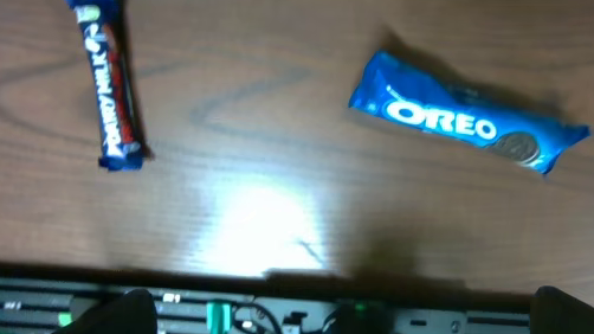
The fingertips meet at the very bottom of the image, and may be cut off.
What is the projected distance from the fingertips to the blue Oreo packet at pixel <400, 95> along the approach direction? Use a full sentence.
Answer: The remaining forward travel before the fingers are even with the blue Oreo packet at pixel <400, 95> is 22.0 centimeters.
